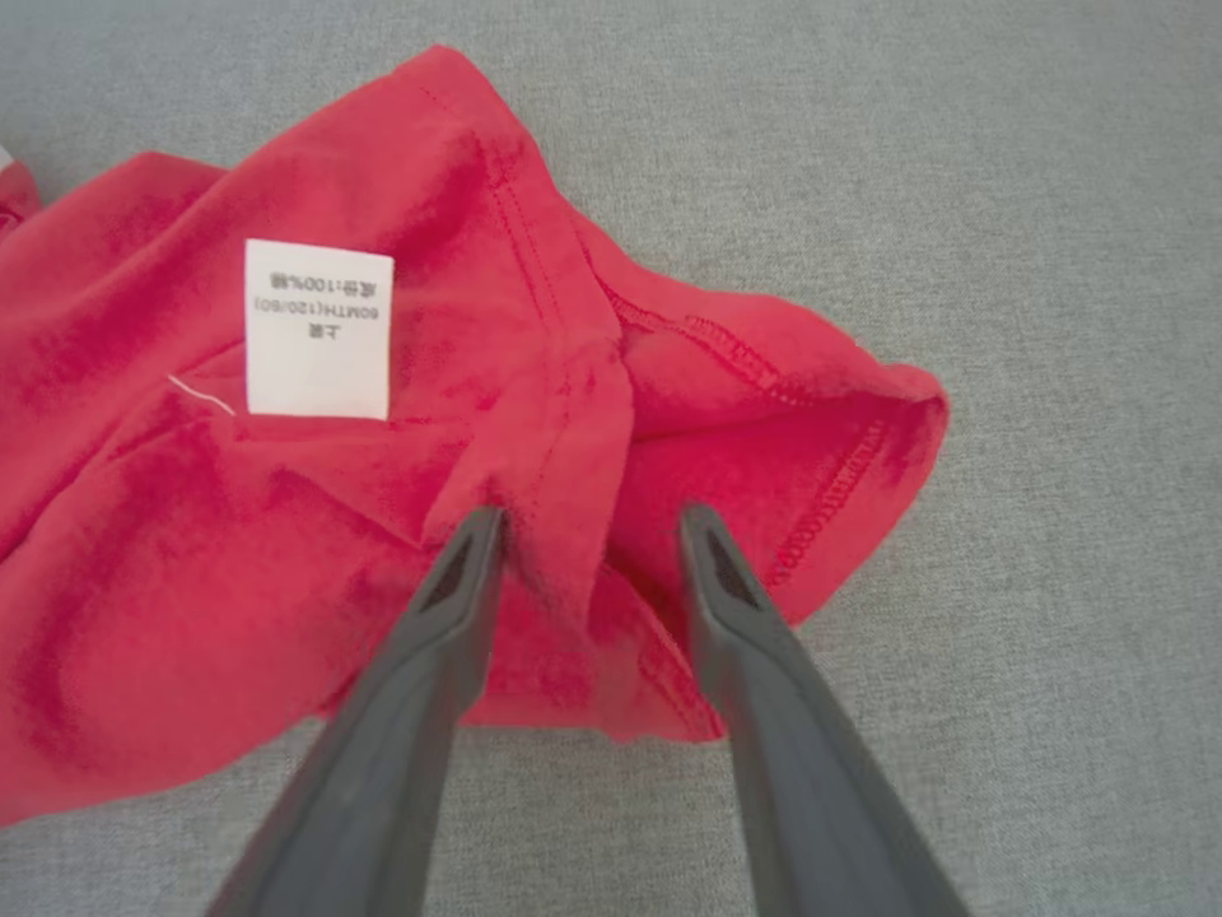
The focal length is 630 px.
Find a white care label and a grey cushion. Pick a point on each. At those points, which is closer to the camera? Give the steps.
White care label: at (313, 288), depth ≈ 12.2 cm
Grey cushion: at (1026, 180), depth ≈ 19.5 cm
Compare the depths: 12.2 < 19.5
Answer: white care label
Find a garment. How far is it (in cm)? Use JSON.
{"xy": [116, 562], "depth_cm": 13.4}
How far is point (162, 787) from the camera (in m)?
0.14
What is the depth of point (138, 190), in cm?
15.4
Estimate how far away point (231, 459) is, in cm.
13.6
